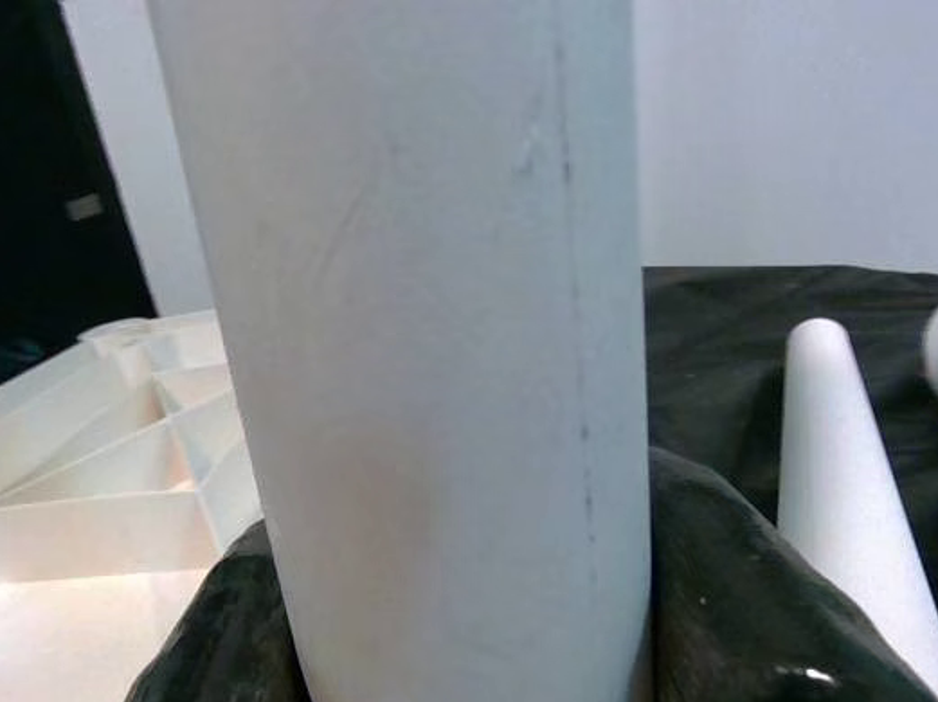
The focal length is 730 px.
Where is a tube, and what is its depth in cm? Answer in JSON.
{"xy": [432, 360], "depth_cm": 5.4}
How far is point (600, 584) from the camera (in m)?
0.062
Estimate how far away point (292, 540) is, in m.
0.062
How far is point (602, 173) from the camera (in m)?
0.055
